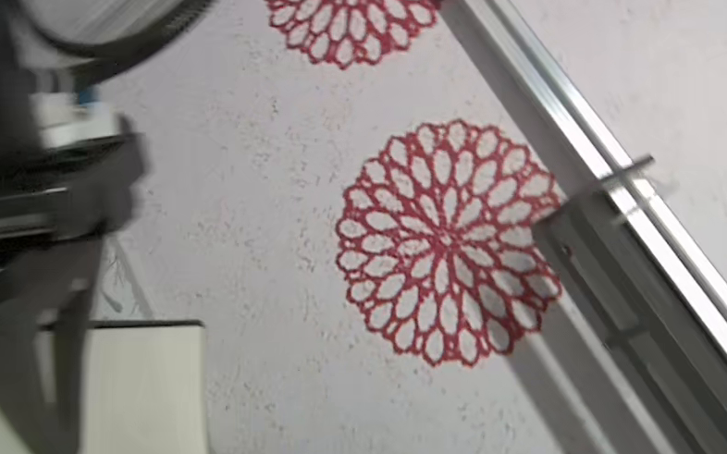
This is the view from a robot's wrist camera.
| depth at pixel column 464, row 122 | 57.8 centimetres |
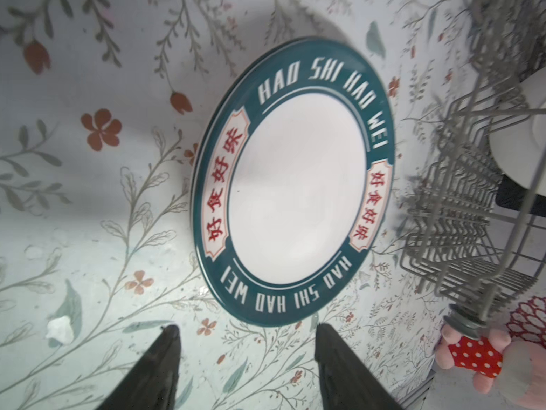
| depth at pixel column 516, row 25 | 30.2 centimetres |
